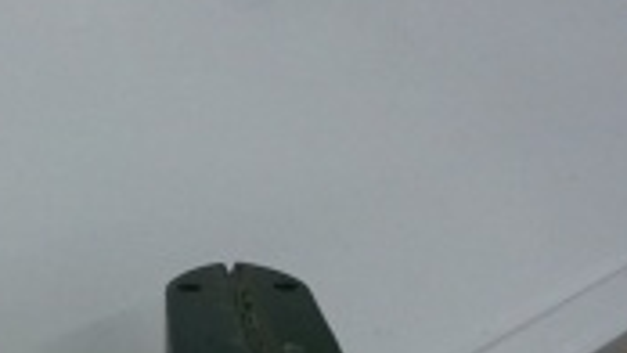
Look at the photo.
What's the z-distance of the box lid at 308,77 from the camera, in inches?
Its depth is about 7.4 inches.
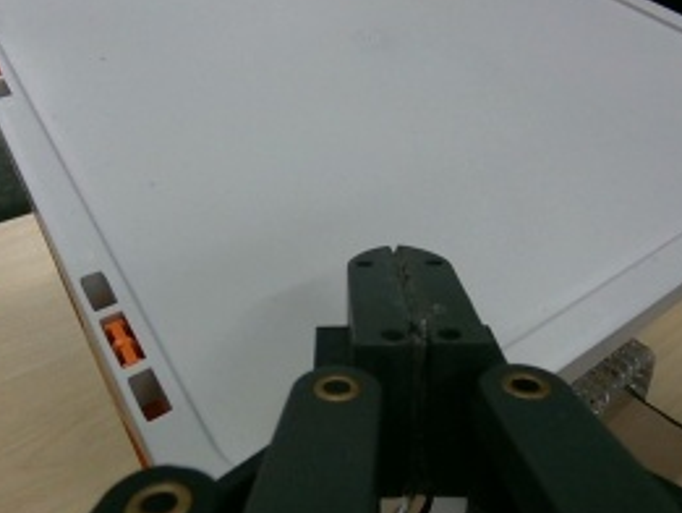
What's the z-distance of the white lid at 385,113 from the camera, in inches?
Its depth is about 6.6 inches.
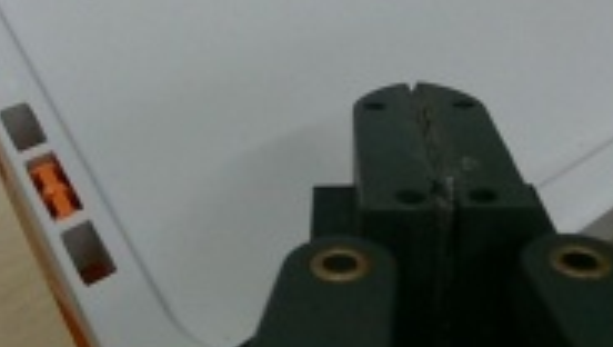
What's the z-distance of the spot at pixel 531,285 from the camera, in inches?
Its depth is about 2.6 inches.
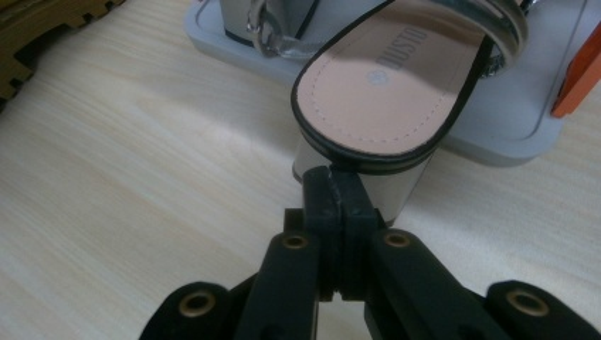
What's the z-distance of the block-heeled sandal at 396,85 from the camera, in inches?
Its depth is about 4.3 inches.
